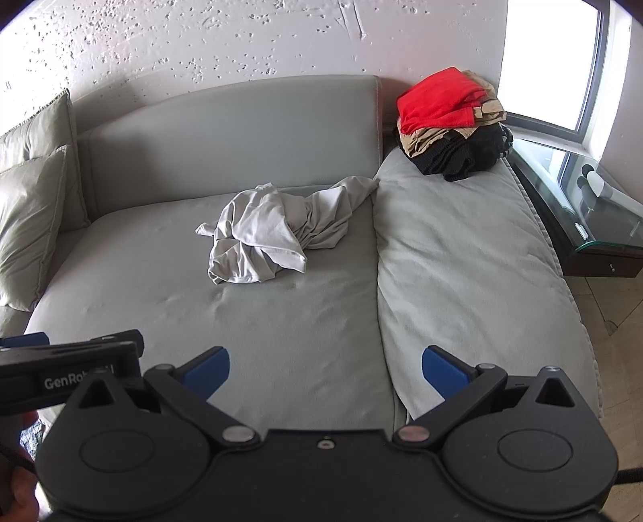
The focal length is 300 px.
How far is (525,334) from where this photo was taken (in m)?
0.306

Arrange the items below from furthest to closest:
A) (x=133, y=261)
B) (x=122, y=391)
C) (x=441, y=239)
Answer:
(x=133, y=261), (x=441, y=239), (x=122, y=391)

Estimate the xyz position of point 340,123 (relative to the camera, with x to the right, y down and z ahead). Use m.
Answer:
(0.024, -0.355, 0.616)

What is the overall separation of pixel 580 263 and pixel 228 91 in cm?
92.7

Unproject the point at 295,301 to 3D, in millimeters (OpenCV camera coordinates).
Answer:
(-51, 34, 448)

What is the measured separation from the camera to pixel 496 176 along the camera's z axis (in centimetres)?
50.2

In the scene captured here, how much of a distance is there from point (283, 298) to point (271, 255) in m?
0.073

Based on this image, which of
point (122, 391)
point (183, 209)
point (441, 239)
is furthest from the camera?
point (183, 209)

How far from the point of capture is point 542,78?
24.90 inches

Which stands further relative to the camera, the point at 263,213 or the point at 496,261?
the point at 263,213

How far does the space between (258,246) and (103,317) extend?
332 millimetres

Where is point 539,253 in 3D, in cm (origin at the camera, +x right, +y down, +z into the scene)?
(32.8, -4.0, 38.3)

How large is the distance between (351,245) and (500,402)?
1.545 feet

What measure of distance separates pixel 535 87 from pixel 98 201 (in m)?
1.474

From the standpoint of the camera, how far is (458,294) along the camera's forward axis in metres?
0.381

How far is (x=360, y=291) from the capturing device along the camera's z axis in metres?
0.470

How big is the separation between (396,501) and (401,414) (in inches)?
12.82

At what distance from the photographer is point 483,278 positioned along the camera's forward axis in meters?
0.378

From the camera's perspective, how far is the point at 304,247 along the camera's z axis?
517 mm

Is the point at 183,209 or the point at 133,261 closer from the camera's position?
the point at 133,261

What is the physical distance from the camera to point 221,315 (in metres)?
0.436

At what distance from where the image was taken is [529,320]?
1.032 ft

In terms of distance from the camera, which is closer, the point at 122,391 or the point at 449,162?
the point at 122,391
